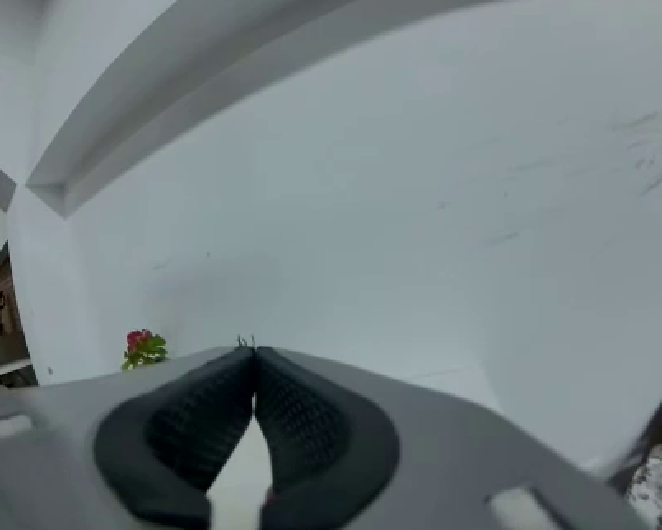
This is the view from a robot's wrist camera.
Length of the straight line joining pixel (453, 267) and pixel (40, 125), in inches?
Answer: 46.8 inches.
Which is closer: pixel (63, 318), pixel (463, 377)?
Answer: Pixel (463, 377).
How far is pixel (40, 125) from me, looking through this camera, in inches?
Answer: 14.3 inches.
